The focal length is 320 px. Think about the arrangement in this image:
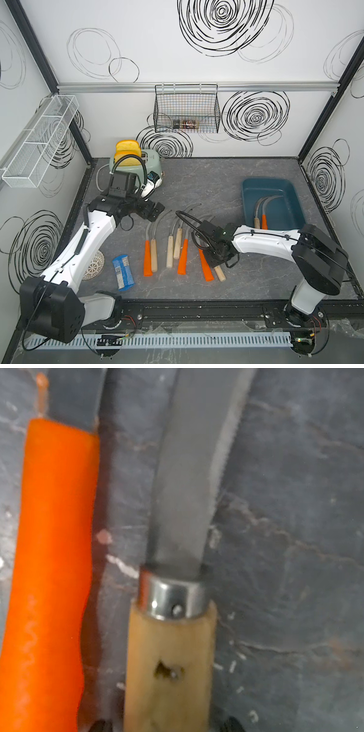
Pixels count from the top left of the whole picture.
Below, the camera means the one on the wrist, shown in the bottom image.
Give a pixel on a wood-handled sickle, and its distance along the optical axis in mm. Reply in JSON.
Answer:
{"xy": [168, 664], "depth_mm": 69}

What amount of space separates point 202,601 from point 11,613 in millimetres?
45

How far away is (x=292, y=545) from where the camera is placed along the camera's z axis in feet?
0.27

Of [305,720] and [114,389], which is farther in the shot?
[305,720]

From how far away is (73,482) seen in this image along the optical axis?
69mm

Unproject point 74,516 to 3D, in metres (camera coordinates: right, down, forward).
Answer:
(-0.024, -0.007, 0.071)

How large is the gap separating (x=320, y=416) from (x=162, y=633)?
0.184ft

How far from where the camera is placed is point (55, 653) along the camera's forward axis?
0.257ft

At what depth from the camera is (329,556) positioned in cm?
8.3

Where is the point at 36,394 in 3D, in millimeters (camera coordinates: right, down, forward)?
(-33, -32, 71)

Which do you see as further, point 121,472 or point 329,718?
point 329,718

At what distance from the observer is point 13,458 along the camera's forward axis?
0.249 feet

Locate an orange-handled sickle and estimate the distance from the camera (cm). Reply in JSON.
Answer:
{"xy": [43, 615], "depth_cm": 7.5}

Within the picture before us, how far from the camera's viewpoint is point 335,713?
9.7 cm

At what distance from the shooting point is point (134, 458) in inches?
3.00

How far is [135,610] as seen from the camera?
7.2 centimetres

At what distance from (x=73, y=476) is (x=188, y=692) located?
0.166ft
